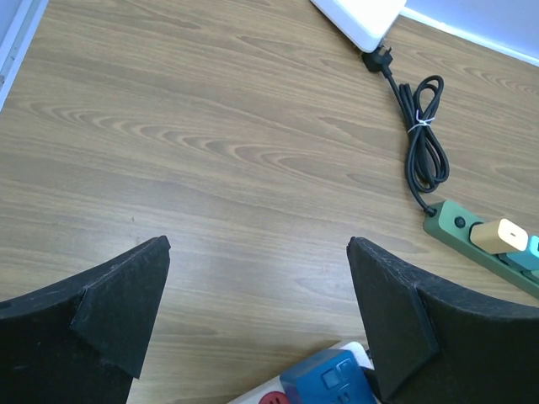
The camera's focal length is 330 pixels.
**A box must be placed so both the green power strip at x=450, y=226 and the white power strip at x=364, y=20 are to its left in the image. Which one should it sit just beside, the white power strip at x=364, y=20 or the green power strip at x=450, y=226?**
the green power strip

**If the white power strip at x=364, y=20 got shoved away from the green power strip at x=450, y=226, would it move to the right from the camera's view?**
no

**In a Cartesian frame with y pointing up over the image, would subtracting the y of the white power strip at x=364, y=20 from the y of the green power strip at x=450, y=226 give a positive or negative number?**
negative

